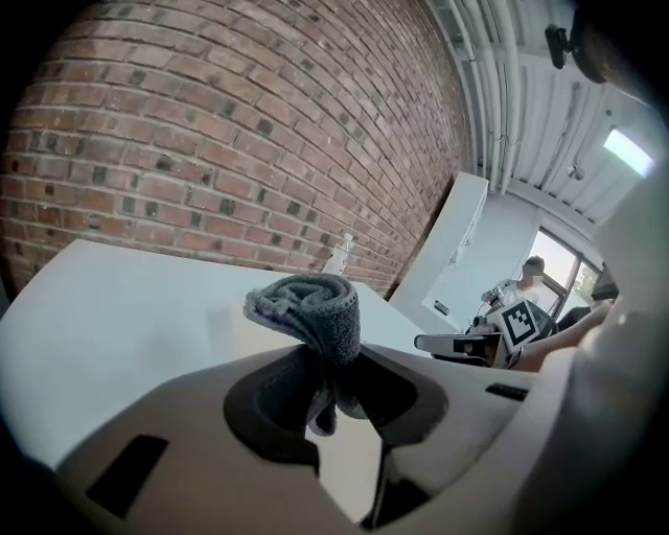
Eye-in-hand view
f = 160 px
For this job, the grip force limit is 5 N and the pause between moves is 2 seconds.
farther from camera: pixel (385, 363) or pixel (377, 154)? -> pixel (377, 154)
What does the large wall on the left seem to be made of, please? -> Brick
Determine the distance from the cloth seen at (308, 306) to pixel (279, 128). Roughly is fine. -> approx. 50cm
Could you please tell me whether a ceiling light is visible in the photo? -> Yes, there is one.
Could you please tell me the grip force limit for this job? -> The grip force limit for this job is 5 N.
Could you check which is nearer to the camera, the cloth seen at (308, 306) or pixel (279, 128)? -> the cloth seen at (308, 306)
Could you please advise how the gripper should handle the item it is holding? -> Keep a gentle, steady grip.
